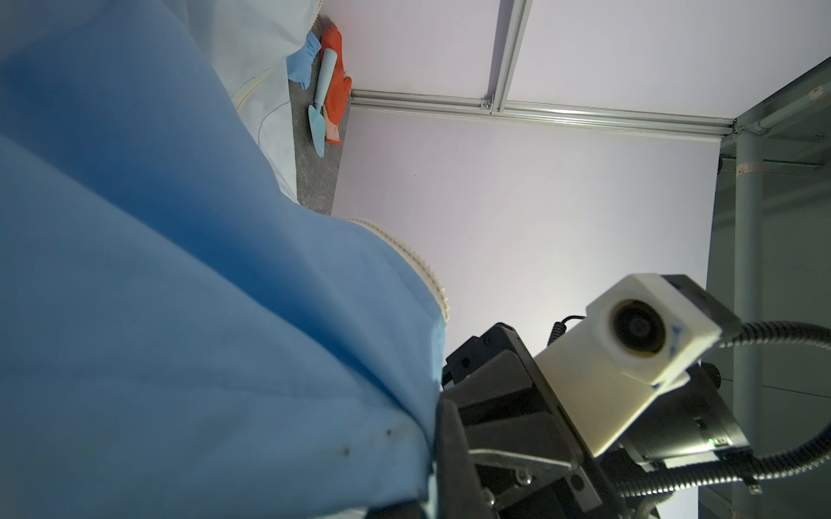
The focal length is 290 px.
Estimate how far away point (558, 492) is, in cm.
11.6
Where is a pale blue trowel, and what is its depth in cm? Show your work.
Position in the image: (330, 56)
Edges: (314, 145), (327, 48)
Apparent span = √((327 − 314)² + (145 − 48)²) = 98 px
Physical span ≈ 18.1 cm
Distance = focal length × physical span ÷ apparent span = 290 × 18.1 ÷ 98 = 53.6 cm
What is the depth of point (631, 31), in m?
0.52
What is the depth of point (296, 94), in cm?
51.7
